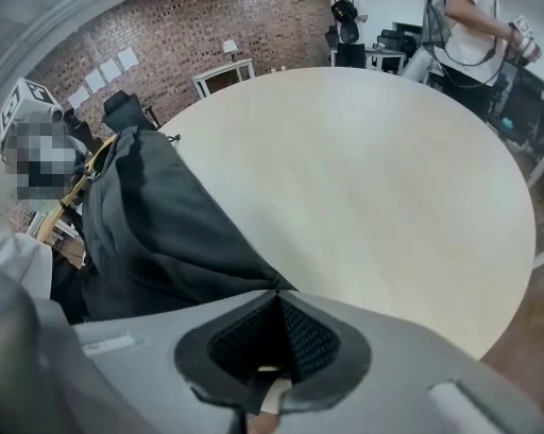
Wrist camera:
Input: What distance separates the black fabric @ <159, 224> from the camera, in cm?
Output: about 14.4 cm
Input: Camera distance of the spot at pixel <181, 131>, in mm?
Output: about 377 mm
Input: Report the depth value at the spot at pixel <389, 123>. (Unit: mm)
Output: about 211 mm
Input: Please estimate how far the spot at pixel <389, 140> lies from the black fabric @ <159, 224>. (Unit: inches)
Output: about 12.3 in
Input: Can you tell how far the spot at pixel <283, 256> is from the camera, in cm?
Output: about 13.1 cm
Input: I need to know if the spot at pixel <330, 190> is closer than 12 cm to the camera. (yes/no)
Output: no
